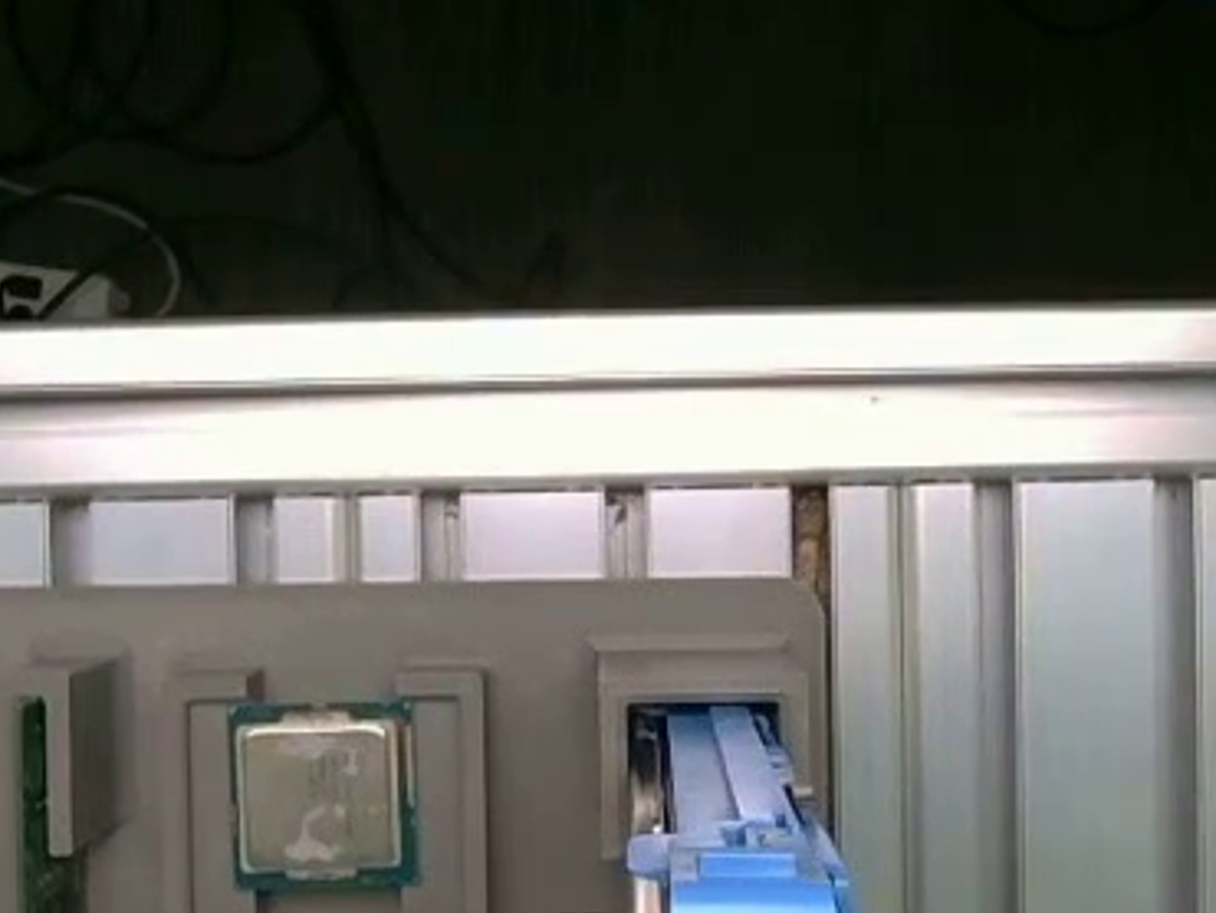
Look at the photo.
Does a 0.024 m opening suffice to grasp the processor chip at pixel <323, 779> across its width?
No.

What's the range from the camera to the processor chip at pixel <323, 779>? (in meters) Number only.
0.260

